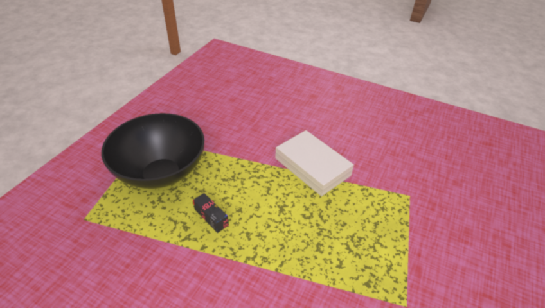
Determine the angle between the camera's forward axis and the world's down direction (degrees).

Approx. 46 deg.

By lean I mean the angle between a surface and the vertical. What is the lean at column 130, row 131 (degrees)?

Approx. 23 deg.

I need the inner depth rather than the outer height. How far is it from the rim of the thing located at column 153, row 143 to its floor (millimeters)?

Approx. 74 millimeters.

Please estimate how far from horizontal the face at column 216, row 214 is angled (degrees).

Approx. 0 deg.

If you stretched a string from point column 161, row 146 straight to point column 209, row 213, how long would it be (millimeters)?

Approx. 211 millimeters.

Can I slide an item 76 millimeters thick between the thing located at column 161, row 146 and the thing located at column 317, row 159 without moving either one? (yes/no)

Yes.

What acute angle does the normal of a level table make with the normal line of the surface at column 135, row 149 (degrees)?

Approx. 47 deg.

